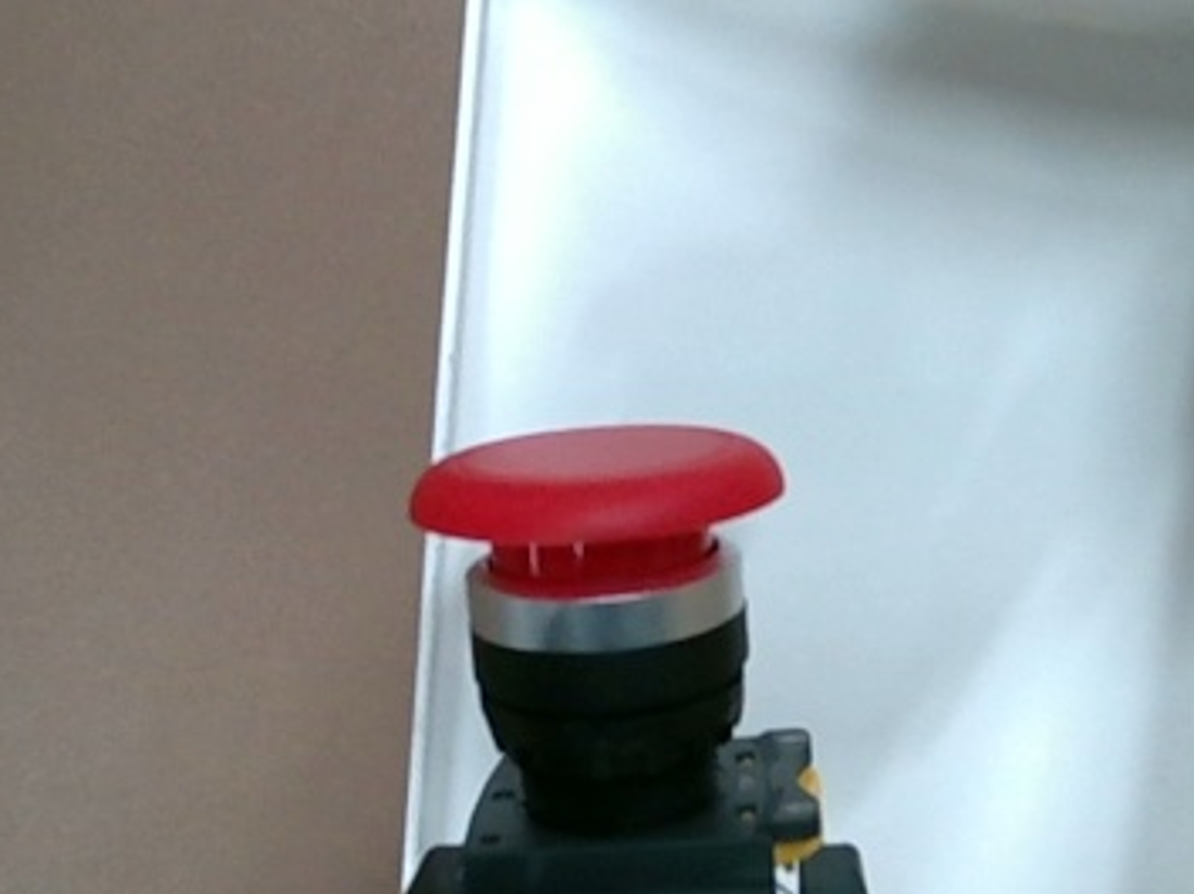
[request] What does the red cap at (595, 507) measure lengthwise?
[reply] 0.037 m.
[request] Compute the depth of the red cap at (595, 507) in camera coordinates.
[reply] 0.130 m.
